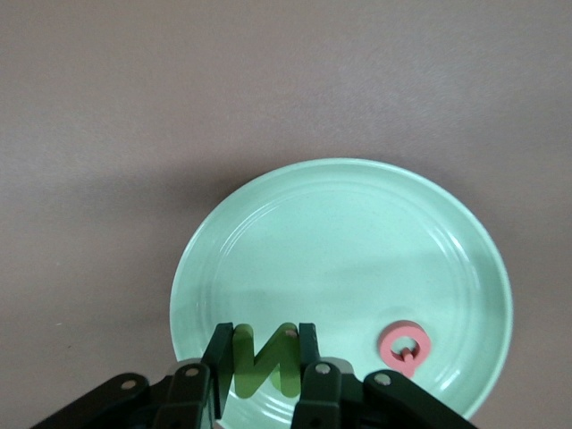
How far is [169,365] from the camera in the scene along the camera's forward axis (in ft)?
0.800

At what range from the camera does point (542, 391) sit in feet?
0.756

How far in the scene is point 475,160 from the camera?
0.668 ft

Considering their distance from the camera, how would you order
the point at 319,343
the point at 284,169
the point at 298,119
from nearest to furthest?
the point at 284,169 < the point at 298,119 < the point at 319,343

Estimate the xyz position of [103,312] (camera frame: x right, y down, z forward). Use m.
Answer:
(-0.129, 0.067, 0.239)

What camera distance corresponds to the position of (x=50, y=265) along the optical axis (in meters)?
0.234

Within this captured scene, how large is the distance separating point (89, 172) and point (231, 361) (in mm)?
154

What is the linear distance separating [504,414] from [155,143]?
295 mm

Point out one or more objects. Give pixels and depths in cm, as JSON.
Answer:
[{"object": "mint green plate", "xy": [357, 223], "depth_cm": 21.1}]

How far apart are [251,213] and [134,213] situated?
7.9cm

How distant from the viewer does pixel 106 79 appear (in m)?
0.208

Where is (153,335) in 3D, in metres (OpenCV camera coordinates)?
(-0.094, 0.084, 0.240)

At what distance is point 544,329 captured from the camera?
0.222 m

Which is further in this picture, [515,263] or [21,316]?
[21,316]

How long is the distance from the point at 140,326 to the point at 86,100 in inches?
6.00

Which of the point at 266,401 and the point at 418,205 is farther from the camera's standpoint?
the point at 266,401

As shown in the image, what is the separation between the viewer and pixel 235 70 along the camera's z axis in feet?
0.662

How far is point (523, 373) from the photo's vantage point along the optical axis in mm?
229
